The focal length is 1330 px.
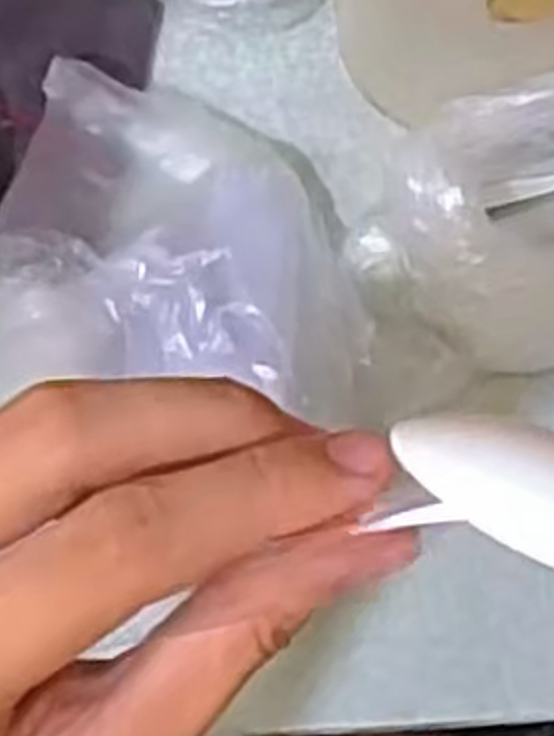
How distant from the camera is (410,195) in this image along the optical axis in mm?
558

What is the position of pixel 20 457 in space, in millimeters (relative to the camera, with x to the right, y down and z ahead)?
(-41, 14, 222)

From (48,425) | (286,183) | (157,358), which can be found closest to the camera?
(48,425)

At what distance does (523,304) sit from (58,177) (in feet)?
0.72

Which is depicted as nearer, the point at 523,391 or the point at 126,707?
the point at 126,707

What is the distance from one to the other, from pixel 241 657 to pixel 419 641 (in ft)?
1.11

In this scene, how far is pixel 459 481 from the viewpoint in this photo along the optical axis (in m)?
0.19

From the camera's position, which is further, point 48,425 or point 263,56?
point 263,56

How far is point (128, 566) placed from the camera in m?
0.21

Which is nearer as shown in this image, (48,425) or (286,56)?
(48,425)

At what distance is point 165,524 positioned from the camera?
0.712ft

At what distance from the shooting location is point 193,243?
0.60 metres

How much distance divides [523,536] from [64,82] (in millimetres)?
490

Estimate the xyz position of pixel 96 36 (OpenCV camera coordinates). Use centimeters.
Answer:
(-9.1, -16.7, 67.1)

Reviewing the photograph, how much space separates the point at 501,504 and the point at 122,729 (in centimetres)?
8.5

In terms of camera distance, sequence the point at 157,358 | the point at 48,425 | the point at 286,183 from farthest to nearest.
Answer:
the point at 286,183, the point at 157,358, the point at 48,425

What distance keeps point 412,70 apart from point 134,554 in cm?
44.6

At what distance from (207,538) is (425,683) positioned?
1.199ft

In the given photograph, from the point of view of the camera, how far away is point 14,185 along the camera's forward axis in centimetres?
61.7

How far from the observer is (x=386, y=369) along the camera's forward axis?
581mm

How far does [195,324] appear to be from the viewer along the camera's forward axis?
56.2 cm

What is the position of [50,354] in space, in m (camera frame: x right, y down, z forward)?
(-0.091, -0.006, 0.554)

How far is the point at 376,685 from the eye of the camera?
0.56 m
